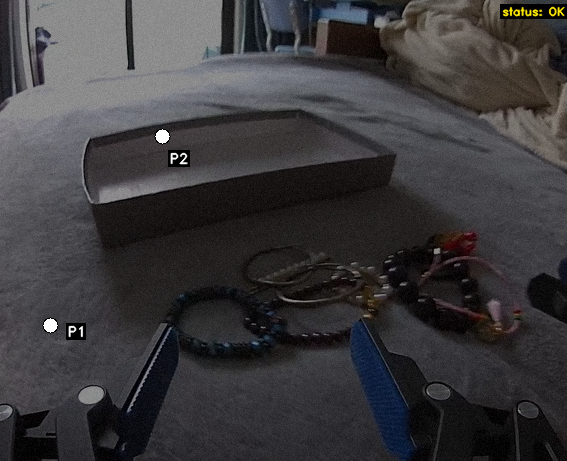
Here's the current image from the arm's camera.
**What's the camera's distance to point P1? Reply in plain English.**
0.149 metres or so.

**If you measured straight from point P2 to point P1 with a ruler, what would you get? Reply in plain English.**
Straight line: 0.286 metres.

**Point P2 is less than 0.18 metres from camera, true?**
No.

